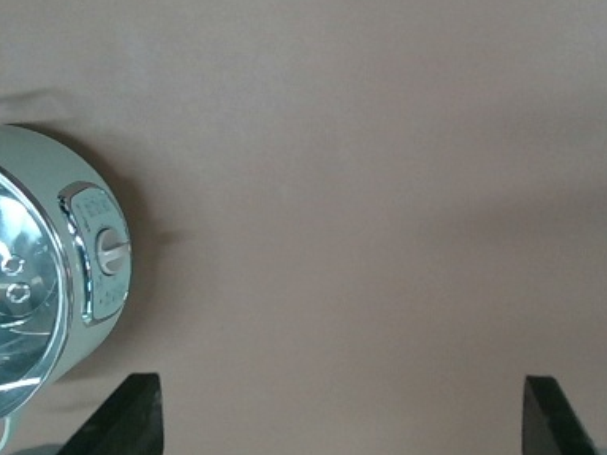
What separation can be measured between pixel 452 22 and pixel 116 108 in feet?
1.101

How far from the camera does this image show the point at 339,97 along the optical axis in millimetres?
586

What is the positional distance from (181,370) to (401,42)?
40.0cm

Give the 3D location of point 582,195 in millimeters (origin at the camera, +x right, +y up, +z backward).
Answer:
(274, 31, -576)

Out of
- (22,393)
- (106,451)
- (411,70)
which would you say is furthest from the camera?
(411,70)

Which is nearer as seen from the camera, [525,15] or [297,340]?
[525,15]

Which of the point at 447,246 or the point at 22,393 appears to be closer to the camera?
the point at 22,393

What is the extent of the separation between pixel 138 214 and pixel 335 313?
219mm

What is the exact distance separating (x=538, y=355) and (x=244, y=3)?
1.493 feet

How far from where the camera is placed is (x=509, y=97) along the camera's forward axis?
0.566 meters

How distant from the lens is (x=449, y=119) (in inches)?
22.73

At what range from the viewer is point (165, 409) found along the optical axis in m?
0.677

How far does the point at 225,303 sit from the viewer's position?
64.4cm

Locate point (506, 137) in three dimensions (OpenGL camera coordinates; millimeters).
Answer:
(197, 88, -574)

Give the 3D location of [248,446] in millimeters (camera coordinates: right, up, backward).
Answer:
(-56, -228, -675)

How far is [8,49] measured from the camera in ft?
2.024

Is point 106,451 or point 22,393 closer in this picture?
point 106,451

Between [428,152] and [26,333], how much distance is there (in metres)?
0.400

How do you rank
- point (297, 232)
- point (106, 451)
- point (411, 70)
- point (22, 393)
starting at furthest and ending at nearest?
point (297, 232) > point (411, 70) > point (22, 393) > point (106, 451)

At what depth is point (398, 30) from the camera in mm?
566

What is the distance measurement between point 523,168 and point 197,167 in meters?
0.320

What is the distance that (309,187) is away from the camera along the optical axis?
0.609m

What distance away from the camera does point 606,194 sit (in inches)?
22.55
